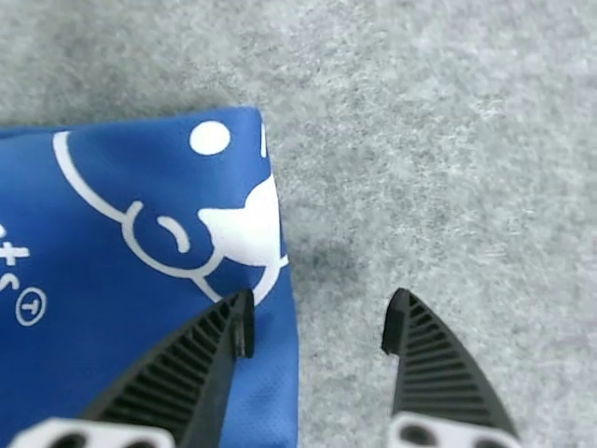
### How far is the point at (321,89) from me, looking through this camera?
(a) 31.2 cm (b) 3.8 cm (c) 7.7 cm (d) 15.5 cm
(d) 15.5 cm

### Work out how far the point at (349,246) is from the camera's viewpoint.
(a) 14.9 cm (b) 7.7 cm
(a) 14.9 cm

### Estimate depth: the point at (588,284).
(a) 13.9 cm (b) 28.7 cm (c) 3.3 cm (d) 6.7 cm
(a) 13.9 cm

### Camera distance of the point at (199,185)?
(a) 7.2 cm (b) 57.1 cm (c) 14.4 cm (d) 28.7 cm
(c) 14.4 cm

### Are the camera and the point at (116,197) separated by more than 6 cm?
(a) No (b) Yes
(b) Yes

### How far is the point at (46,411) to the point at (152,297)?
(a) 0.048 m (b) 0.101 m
(a) 0.048 m

